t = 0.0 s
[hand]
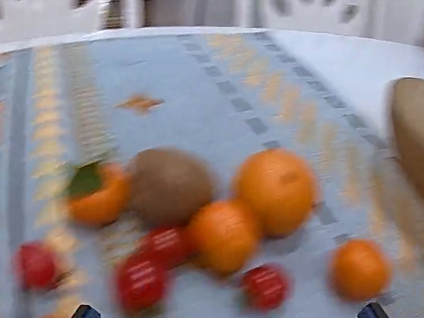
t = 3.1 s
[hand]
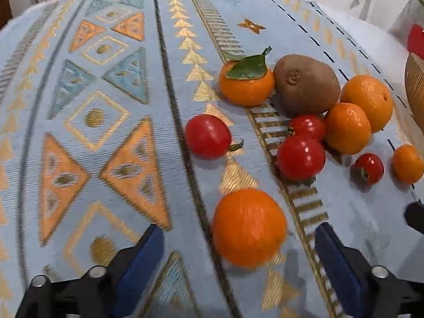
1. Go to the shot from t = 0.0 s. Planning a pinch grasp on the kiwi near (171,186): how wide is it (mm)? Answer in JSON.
{"answer_mm": 56}
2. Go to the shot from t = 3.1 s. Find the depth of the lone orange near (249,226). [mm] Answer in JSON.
{"answer_mm": 101}
